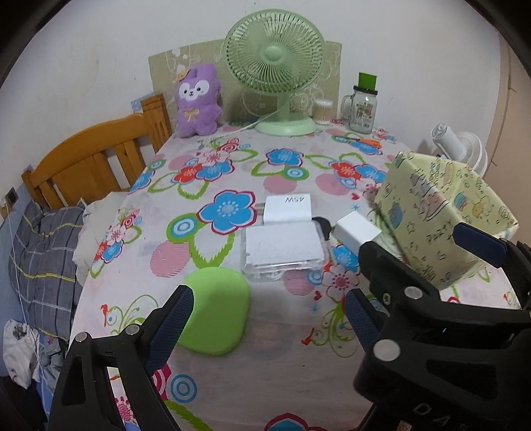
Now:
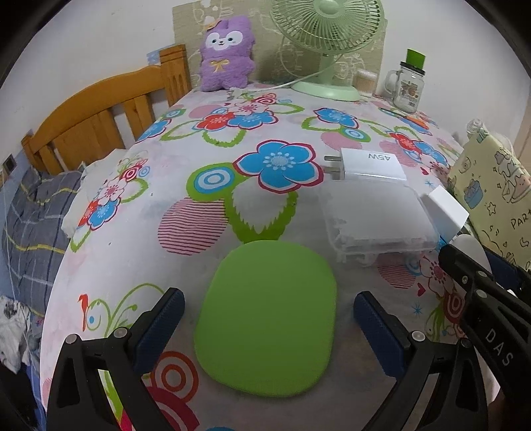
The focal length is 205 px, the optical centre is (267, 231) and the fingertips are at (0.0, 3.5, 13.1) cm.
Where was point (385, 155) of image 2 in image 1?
[300, 197]
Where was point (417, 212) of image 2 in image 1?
[314, 241]
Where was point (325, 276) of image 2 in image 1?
[241, 287]
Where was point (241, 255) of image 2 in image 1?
[195, 276]
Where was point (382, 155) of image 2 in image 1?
[298, 197]
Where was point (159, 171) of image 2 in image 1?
[148, 221]
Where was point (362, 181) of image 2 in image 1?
[274, 223]
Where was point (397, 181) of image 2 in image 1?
[303, 218]
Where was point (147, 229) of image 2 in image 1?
[143, 262]
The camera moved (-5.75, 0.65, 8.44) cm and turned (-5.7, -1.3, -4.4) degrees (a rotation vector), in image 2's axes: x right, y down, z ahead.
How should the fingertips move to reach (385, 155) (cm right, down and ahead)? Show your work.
Same point in image 1: (300, 197)
Lens distortion: too large to triangulate
Depth by eye ≈ 15.4 cm
Right of the camera ≈ 10.7 cm
Down from the camera ≈ -6.9 cm
Offset = (right, down, depth) − fingertips = (10.7, -6.9, 15.4) − (0.0, 3.5, 13.1) = (10.7, -10.4, 2.3) cm
Between the fingers? no
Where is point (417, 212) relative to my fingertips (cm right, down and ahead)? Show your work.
Same point in image 1: (314, 241)
Lens distortion: too large to triangulate
Depth by eye ≈ 11.5 cm
Right of the camera ≈ 10.6 cm
Down from the camera ≈ -1.4 cm
Offset = (right, down, depth) − fingertips = (10.6, -1.4, 11.5) − (0.0, 3.5, 13.1) = (10.6, -4.9, -1.6) cm
Between the fingers? no
